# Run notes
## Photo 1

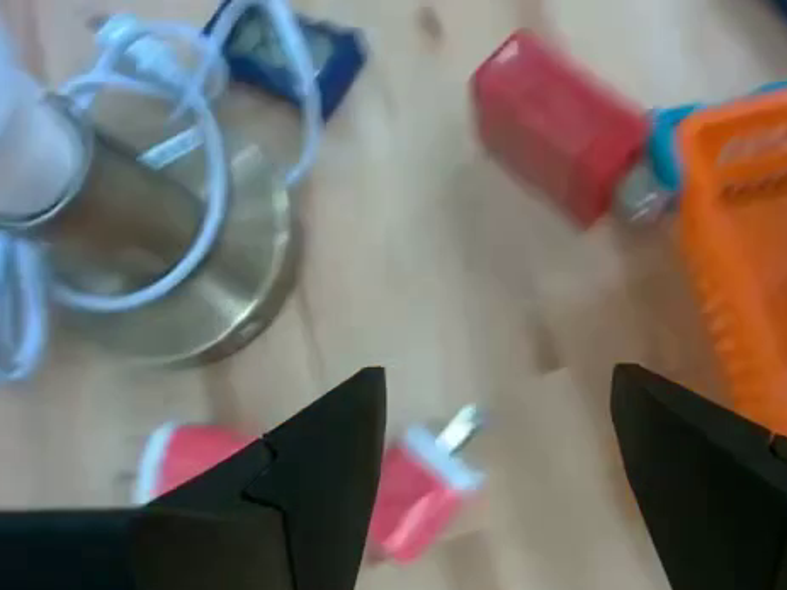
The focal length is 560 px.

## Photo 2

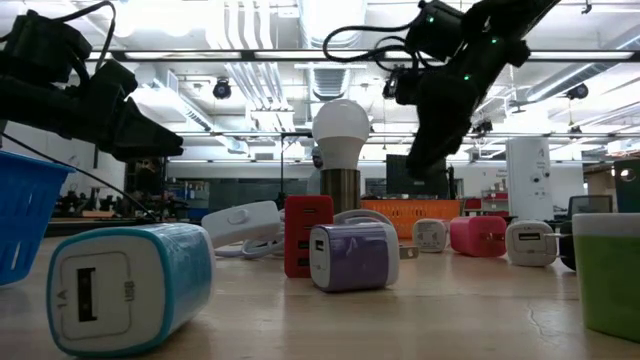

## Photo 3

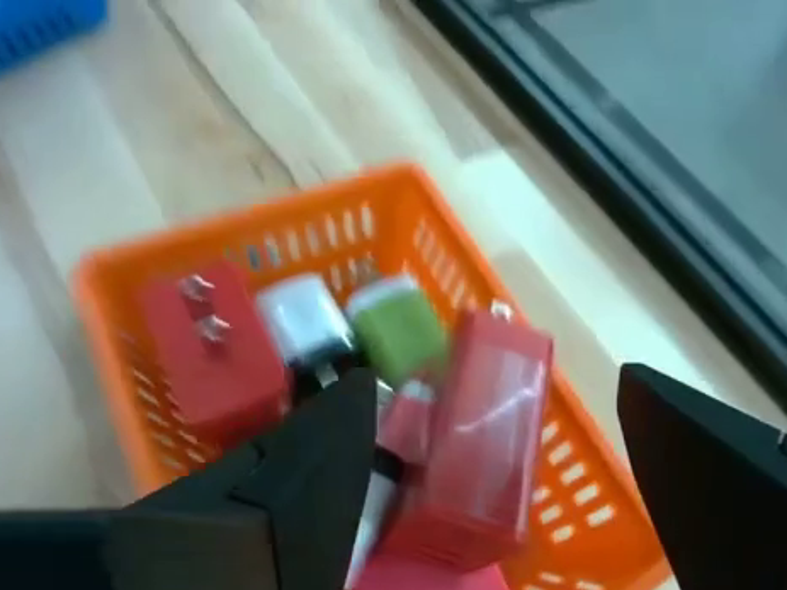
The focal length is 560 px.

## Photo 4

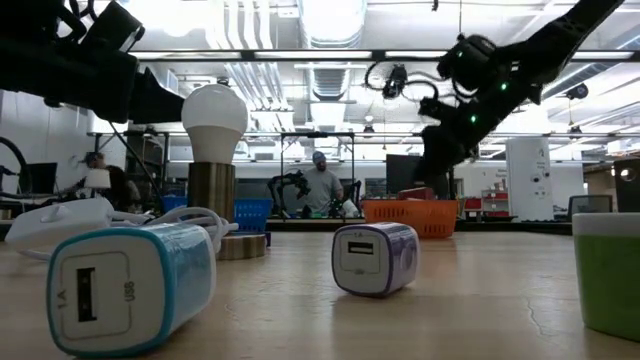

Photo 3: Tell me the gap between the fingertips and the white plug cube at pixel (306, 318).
0.090 m
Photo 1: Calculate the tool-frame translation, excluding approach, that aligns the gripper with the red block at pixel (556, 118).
0.020 m right / 0.049 m up
